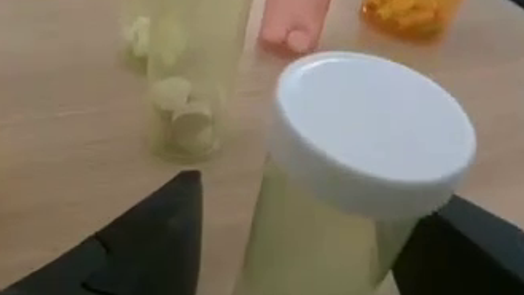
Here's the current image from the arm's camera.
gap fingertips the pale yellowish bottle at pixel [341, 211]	0.049m
